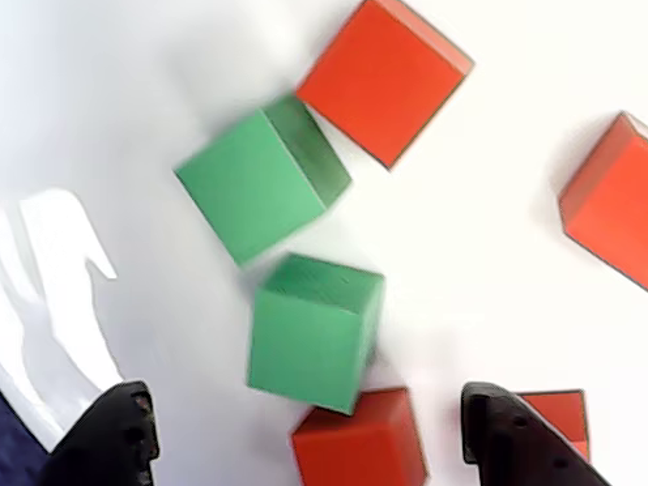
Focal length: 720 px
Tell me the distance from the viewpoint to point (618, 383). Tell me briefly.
Somewhere near 5.6 inches.
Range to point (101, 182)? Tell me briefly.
Depth: 6.3 inches.
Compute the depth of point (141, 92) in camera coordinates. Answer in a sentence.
Its depth is about 5.9 inches.
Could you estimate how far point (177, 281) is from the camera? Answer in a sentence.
I'd estimate 6.4 inches.
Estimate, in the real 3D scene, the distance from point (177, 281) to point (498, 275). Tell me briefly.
roughly 2.9 inches
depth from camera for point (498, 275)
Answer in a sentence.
That's 5.6 inches.
